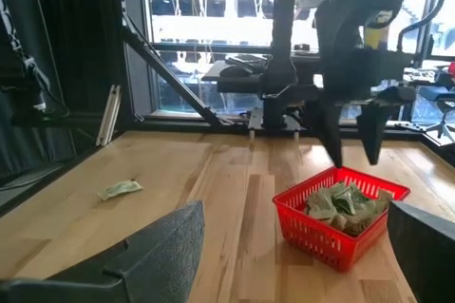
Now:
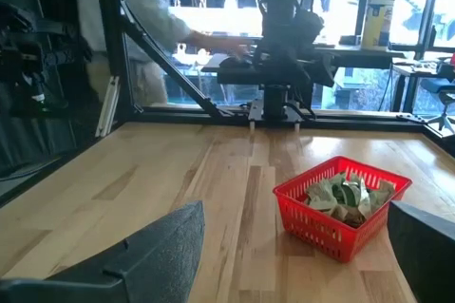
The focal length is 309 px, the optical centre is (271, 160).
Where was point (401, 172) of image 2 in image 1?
[399, 181]
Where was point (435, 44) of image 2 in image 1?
[433, 52]
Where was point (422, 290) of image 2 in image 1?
on the gripper
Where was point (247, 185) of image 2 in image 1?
[247, 194]
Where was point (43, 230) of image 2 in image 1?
[43, 239]
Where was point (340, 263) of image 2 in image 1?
[339, 272]
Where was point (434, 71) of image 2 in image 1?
[432, 80]
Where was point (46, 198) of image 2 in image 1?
[46, 207]
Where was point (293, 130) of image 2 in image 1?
[293, 139]
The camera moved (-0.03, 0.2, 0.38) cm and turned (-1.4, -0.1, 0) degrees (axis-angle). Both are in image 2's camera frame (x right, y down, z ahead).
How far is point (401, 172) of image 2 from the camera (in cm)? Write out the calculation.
Match in image 1: (399, 181)
Lens distortion: small
Corrected for the turn = (399, 181) rotated by (1.4, 0.1, 0) degrees = (399, 173)
Disparity in x = 399 − 401 = -2 px, too small to triangulate
Depth ≈ 54.2 cm
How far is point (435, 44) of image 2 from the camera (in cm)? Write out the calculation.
Match in image 1: (433, 52)
Lens distortion: small
Corrected for the turn = (433, 52) rotated by (1.4, 0.1, 0) degrees = (435, 43)
Disparity in y = 43 − 44 = -1 px, too small to triangulate
Depth ≈ 305.8 cm
